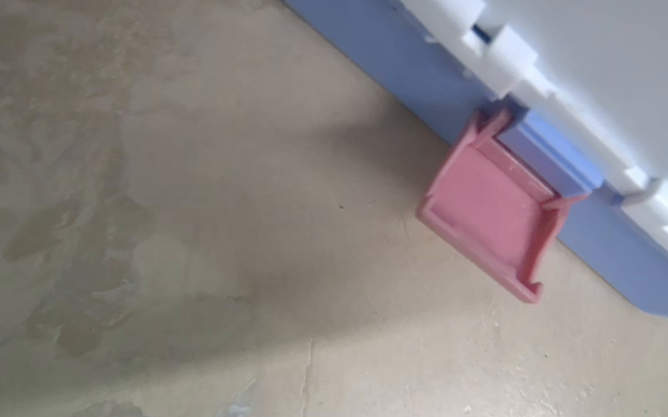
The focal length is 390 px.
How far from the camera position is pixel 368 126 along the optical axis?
18.2cm

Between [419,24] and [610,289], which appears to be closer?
[419,24]

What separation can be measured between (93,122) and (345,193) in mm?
99

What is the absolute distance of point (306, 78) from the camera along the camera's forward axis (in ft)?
0.597

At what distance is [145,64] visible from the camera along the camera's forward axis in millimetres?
178

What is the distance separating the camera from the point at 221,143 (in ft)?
0.578

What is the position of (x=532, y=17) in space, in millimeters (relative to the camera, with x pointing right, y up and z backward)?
(48, 43, -92)

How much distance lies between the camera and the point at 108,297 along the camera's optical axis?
6.55 inches

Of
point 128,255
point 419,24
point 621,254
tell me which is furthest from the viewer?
point 128,255

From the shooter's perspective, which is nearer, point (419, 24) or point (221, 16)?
point (419, 24)

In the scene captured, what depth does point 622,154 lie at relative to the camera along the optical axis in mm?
99

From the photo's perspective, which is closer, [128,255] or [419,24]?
[419,24]

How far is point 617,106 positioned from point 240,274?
144 millimetres

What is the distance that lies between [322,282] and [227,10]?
0.373 ft

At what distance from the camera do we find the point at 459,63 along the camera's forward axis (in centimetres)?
12.4

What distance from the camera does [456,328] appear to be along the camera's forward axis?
0.174 metres

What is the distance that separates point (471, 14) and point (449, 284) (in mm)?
112

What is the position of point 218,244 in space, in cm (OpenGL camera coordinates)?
(-4.6, -1.5, -17.1)

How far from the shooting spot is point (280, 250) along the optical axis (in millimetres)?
173

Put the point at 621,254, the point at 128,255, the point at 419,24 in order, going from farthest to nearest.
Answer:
the point at 128,255, the point at 621,254, the point at 419,24

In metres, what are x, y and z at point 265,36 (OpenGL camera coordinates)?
(-0.027, 0.068, -0.183)

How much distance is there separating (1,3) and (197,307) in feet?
0.418

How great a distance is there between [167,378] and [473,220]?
13.1 cm
